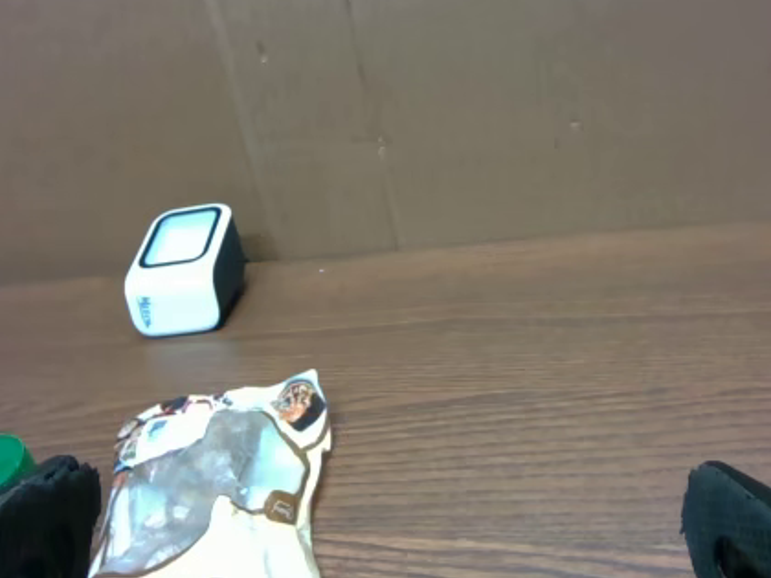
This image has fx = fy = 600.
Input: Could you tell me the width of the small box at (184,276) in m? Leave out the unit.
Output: 0.116
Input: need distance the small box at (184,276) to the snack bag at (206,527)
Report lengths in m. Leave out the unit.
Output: 0.289
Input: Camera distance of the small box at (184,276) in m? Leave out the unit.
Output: 0.546
